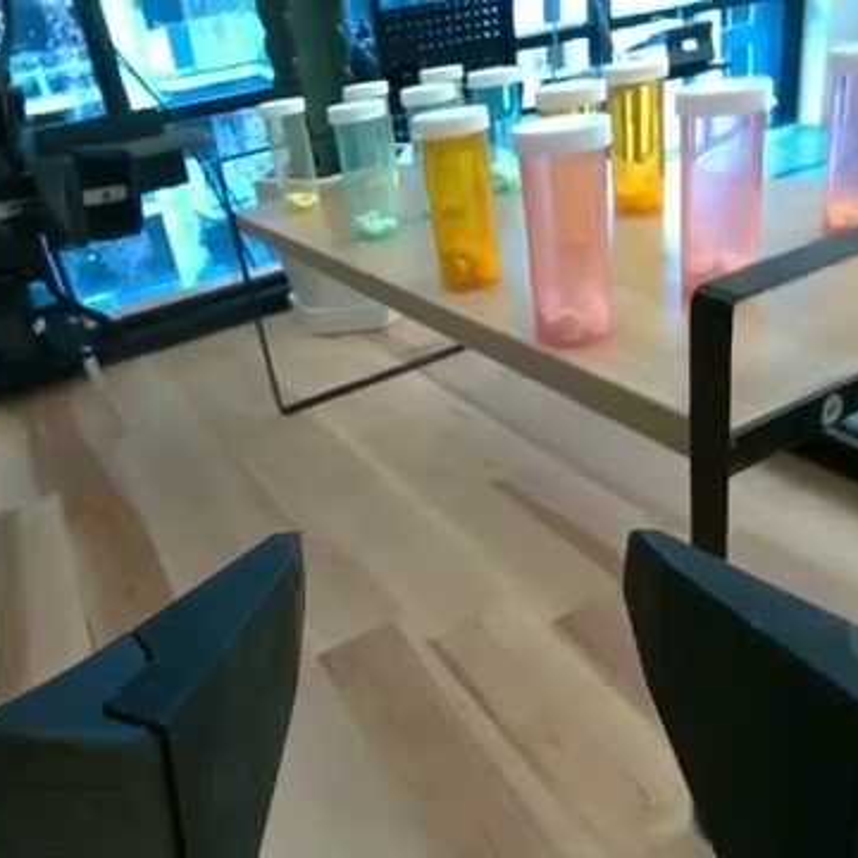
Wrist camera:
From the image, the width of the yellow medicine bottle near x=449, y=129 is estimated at 2.4 centimetres.
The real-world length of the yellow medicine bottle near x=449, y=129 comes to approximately 6.4 centimetres.
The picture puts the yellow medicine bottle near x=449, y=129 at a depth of 25.8 centimetres.
